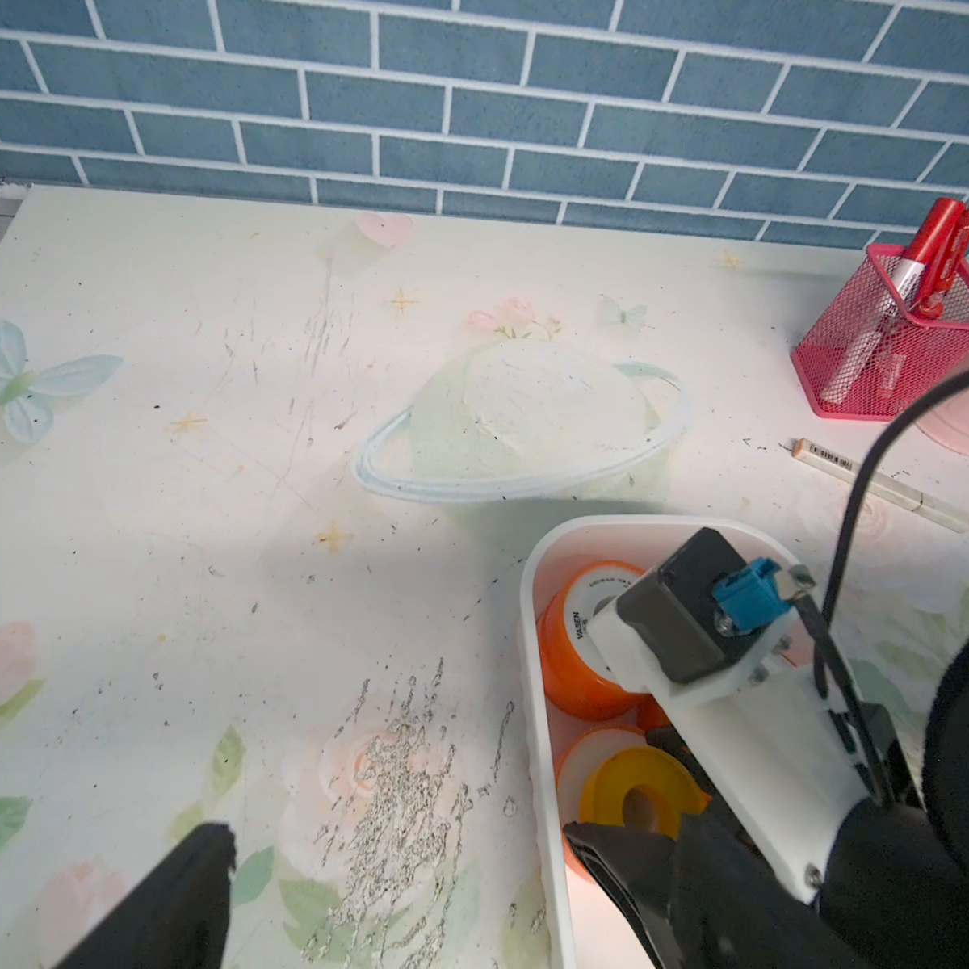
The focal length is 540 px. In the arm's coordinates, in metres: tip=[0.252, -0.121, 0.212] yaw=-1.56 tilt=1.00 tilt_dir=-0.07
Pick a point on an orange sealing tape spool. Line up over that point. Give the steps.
Orange sealing tape spool: pixel (577, 688)
Going straight down, the gripper lands at: (397, 844)
Gap right in the picture ~ 0.091 m
Gap up in the picture ~ 0.067 m
Picture right, in the arm's axes = (cos(yaw), sin(yaw)) = (cos(-1.56), sin(-1.56)) = (0.011, -1.000)
Picture up, in the arm's axes = (-sin(yaw), cos(yaw)) = (1.000, 0.011)
Move = gap right * picture right + gap up * picture up = 0.091 * (0.011, -1.000) + 0.067 * (1.000, 0.011) = (0.068, -0.090) m
New position = tip + move = (0.252, -0.121) + (0.068, -0.090) = (0.320, -0.211) m
Length of the move = sqrt(0.068**2 + (-0.090)**2) = 0.113 m
Already lined up (within 0.02 m)? 0.113 >= 0.02, so no
